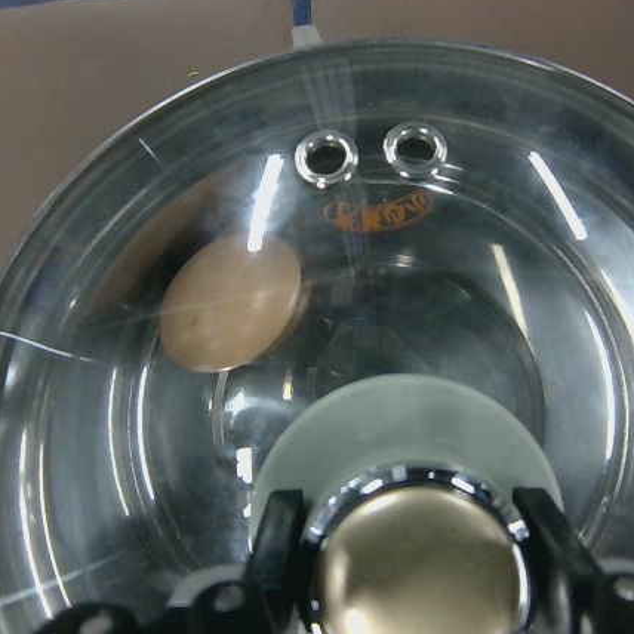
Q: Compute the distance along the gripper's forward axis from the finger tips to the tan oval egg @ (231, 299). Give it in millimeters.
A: 76 millimeters
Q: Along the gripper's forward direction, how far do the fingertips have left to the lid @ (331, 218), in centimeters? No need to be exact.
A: 7 centimeters
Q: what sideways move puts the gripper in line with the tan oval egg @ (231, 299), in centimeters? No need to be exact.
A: left 5 centimeters
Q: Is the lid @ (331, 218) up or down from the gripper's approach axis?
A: up
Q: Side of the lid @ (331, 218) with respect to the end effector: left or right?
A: left
